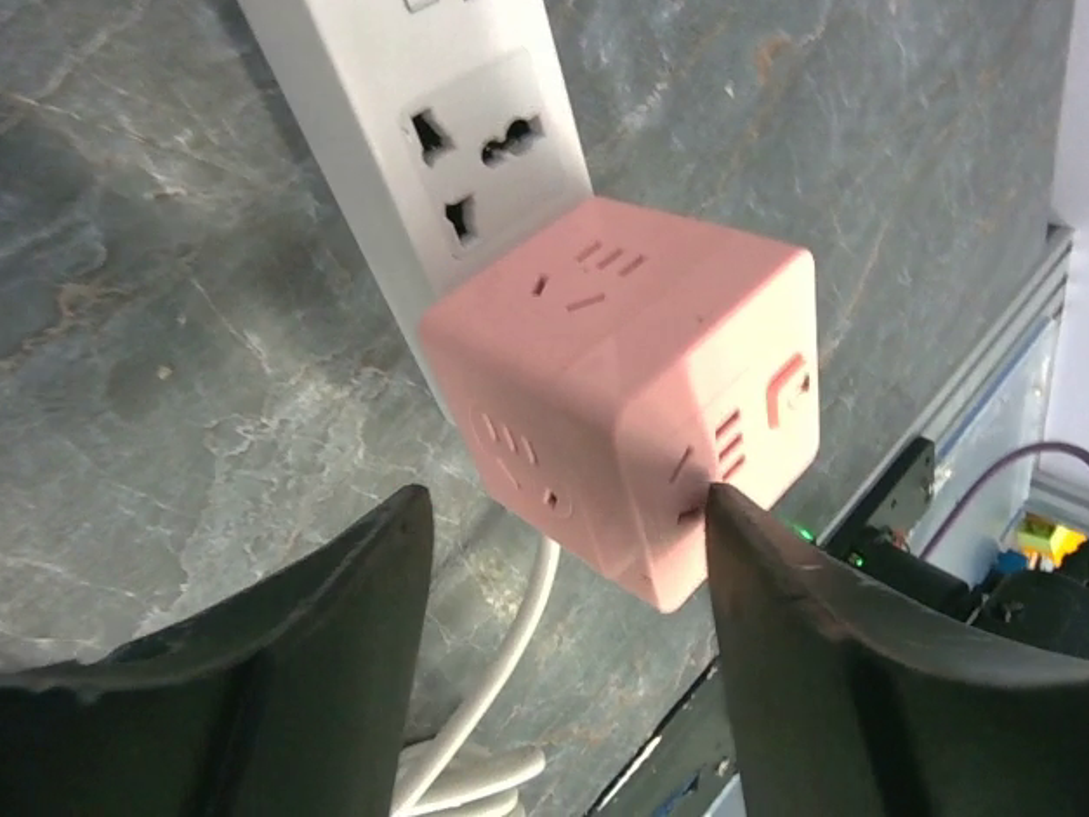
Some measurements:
1. In the camera's image, would moving the pink cube socket straight to the left head it toward the white power strip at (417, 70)?
yes
2. If you cut the photo vertically between the white power strip and the pink cube socket, would the pink cube socket be on the left-hand piece?
no
